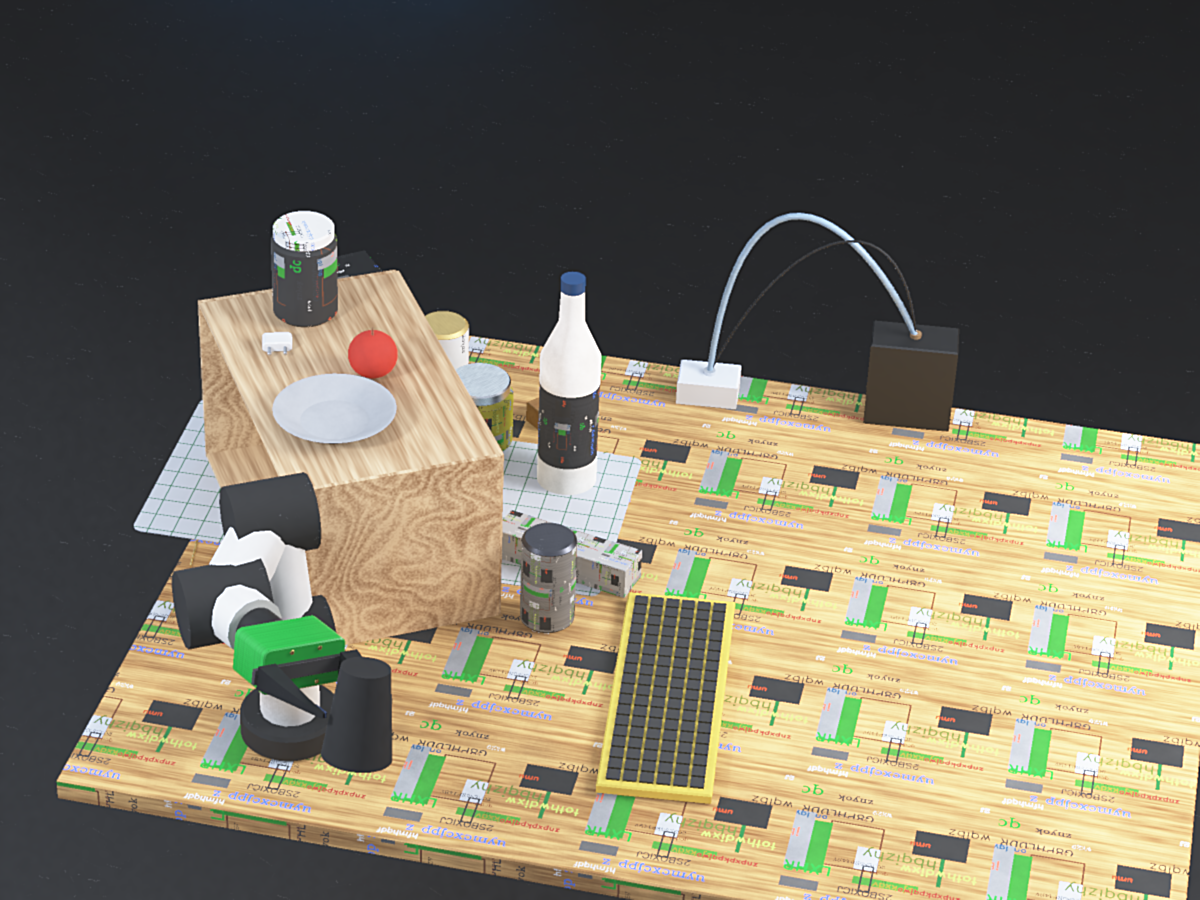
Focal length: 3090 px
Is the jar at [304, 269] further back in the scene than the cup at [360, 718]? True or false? True
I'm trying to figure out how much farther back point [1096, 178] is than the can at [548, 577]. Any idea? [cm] Point [1096, 178] is 238 centimeters farther back.
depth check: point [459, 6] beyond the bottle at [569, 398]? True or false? True
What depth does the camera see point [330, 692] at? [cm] Approximately 354 centimeters.
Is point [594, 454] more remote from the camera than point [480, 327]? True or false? False
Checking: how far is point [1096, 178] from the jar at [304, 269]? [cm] Somewhere around 266 centimeters.
